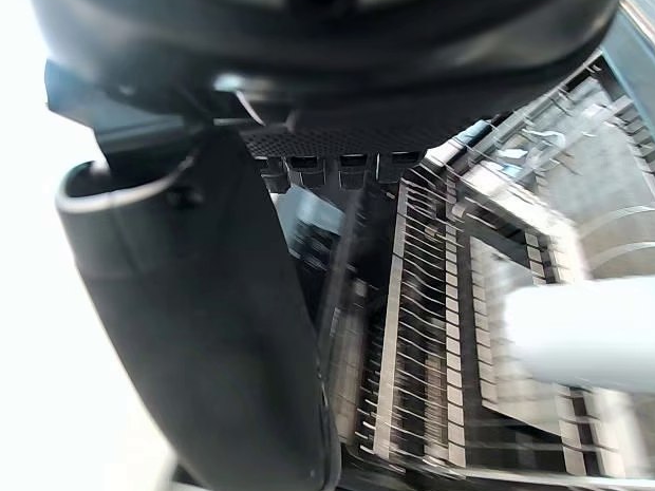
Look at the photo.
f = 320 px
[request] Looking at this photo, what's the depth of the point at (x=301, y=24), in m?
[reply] 0.045
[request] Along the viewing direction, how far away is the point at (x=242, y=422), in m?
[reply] 0.064
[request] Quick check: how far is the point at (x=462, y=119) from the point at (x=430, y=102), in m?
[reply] 0.010
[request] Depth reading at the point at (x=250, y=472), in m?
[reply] 0.069
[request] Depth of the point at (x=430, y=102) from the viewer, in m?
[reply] 0.057
